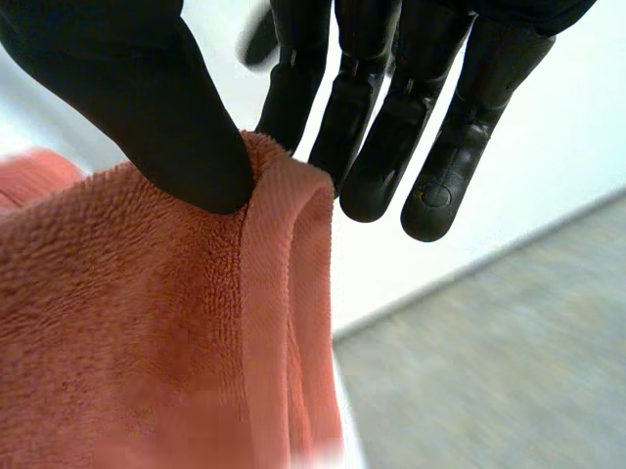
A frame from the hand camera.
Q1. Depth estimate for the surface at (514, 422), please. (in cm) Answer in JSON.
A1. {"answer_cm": 52.5}

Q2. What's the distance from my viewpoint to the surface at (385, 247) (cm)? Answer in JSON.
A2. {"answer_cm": 73.5}

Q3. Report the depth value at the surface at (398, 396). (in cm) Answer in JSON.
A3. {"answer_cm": 62.8}

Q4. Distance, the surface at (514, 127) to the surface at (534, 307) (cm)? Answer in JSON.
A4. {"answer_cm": 31.0}

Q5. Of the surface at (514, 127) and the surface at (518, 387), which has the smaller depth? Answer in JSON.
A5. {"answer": "surface at (518, 387)"}

